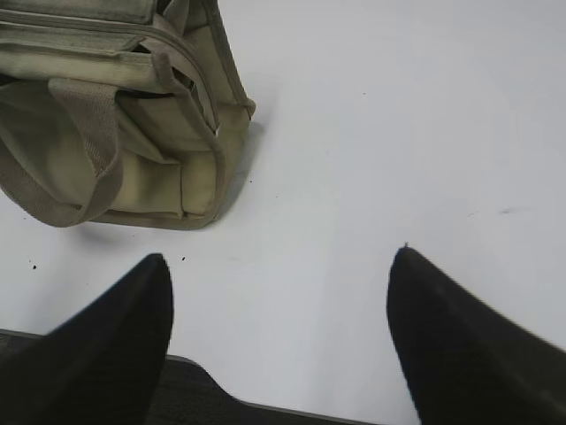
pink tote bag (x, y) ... Not in the image.
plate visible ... Nope.
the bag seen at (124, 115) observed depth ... 30.5 cm.
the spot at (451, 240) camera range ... 36.8 cm.
